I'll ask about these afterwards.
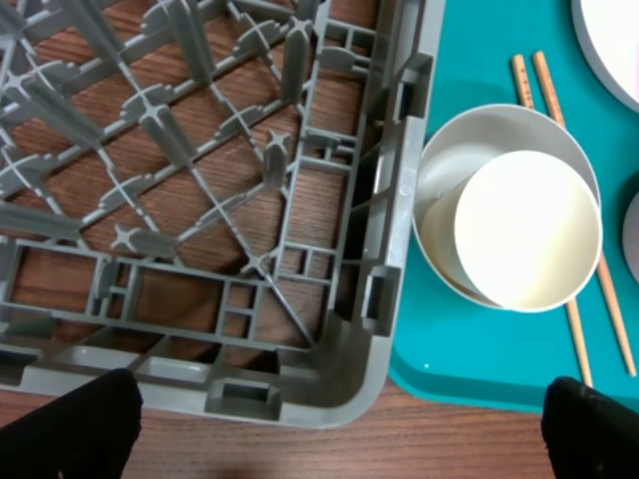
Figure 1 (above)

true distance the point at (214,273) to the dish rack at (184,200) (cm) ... 5.1
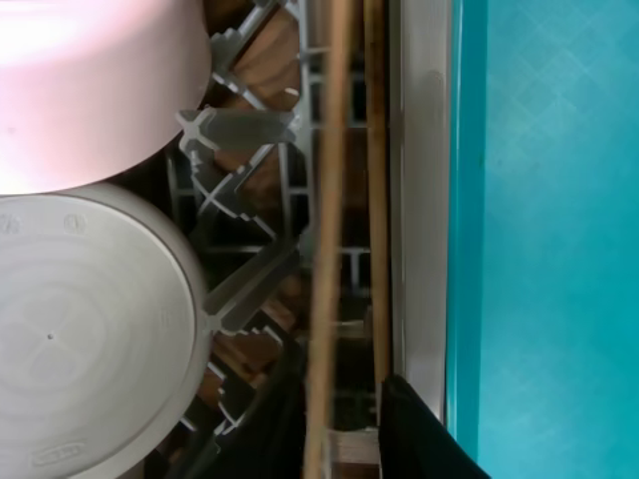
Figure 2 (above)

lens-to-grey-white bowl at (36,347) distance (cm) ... 12.5
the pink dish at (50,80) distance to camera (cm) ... 10.6
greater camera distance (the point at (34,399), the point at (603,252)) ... point at (603,252)
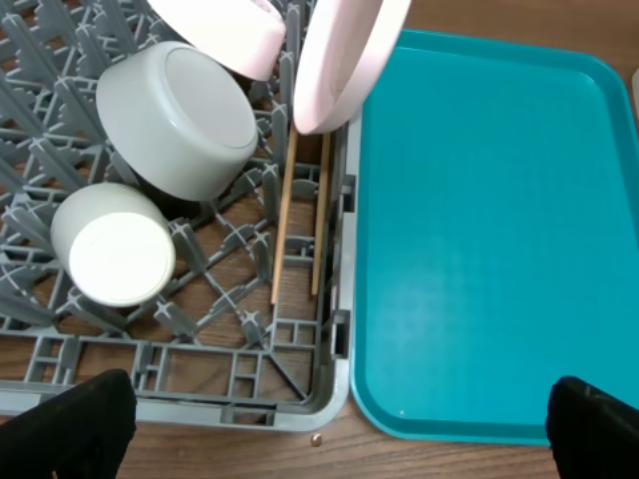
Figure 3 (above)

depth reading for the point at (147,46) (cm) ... 40.5
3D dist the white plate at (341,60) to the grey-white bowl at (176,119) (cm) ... 15.5
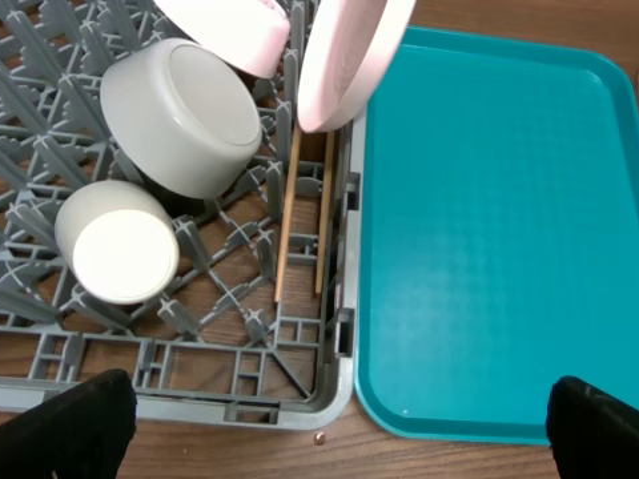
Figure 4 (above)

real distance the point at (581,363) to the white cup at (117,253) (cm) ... 36.8
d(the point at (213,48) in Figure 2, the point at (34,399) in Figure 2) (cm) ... 14.3
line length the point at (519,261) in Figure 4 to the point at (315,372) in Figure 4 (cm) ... 21.0
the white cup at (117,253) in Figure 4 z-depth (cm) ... 25.0
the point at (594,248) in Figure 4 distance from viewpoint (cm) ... 39.8
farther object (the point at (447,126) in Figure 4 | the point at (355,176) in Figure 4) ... point at (447,126) in Figure 4
